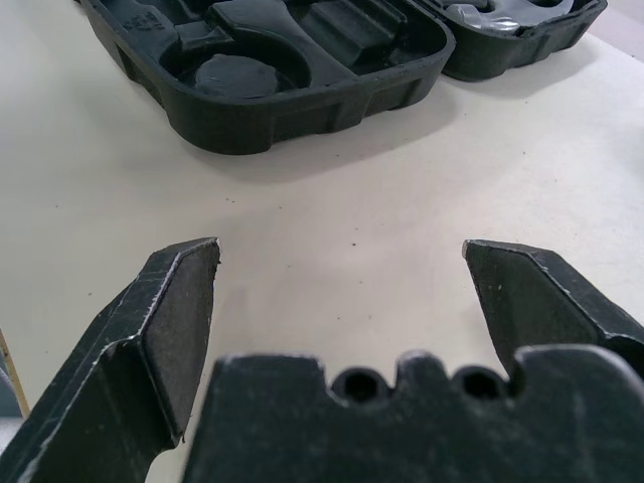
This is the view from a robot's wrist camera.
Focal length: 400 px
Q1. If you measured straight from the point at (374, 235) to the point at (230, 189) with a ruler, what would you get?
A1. 5.5 centimeters

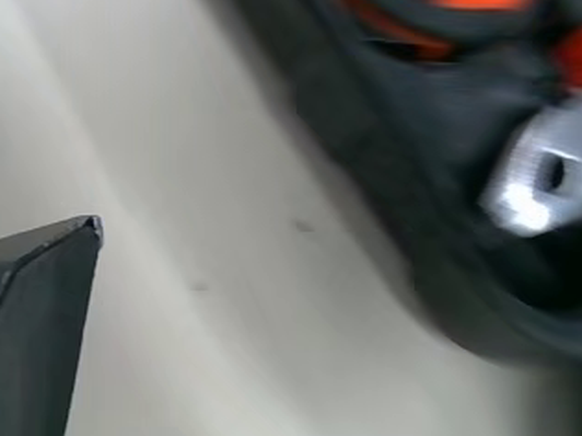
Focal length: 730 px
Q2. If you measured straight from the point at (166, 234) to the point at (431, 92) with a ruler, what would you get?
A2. 6.1 centimeters

